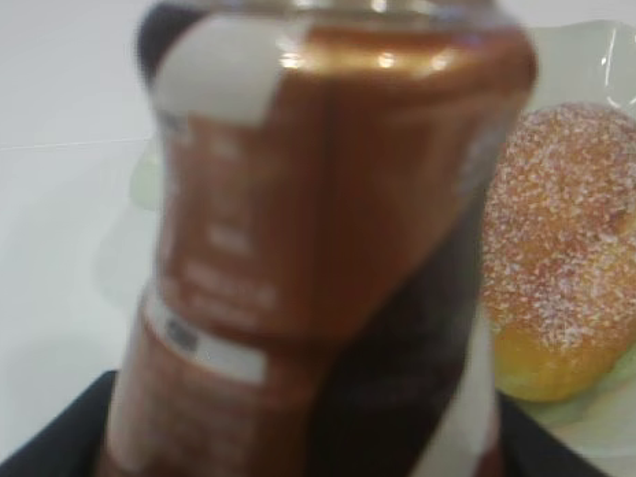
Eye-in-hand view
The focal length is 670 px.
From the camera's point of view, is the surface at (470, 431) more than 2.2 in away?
Yes
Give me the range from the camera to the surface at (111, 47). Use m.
About 0.43 m
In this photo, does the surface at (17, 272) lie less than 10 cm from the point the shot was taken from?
No
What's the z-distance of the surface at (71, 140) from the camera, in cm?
About 33 cm
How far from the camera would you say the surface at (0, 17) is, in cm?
About 48 cm
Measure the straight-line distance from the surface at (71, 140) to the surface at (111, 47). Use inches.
About 5 in
